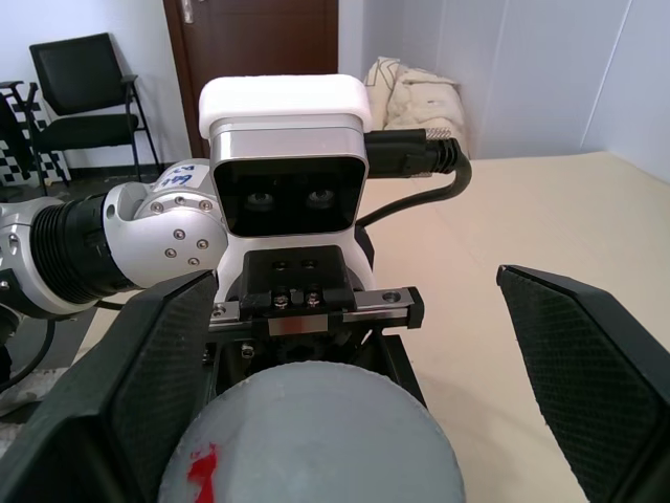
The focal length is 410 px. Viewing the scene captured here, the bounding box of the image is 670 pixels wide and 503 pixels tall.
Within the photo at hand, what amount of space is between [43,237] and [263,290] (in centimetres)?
14.6

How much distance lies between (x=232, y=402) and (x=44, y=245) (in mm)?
183

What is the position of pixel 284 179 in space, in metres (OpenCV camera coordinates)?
(-0.011, -0.017, 0.109)

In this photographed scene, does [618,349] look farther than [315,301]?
No

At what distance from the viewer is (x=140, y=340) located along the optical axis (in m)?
0.07

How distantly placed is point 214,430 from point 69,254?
17.5 cm

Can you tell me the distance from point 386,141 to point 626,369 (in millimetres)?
93

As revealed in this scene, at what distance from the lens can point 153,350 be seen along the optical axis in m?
0.07

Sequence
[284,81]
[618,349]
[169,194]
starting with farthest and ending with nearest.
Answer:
[169,194] > [284,81] > [618,349]

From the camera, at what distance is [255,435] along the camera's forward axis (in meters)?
0.07

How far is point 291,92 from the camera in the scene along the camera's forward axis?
108 millimetres

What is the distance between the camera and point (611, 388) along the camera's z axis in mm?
63

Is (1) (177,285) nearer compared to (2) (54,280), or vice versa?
(1) (177,285)

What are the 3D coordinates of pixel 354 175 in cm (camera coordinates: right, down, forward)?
(0.7, -1.9, 11.3)

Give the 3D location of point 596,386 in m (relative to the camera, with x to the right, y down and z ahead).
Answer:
(0.044, 0.023, 0.067)

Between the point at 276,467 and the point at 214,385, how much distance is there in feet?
0.21

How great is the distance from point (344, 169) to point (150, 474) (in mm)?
79

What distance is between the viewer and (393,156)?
136mm

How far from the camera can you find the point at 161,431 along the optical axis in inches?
2.78

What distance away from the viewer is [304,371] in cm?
7.6

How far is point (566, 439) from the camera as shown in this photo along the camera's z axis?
7.5cm

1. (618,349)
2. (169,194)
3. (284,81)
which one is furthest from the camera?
(169,194)

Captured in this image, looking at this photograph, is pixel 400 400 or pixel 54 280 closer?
pixel 400 400
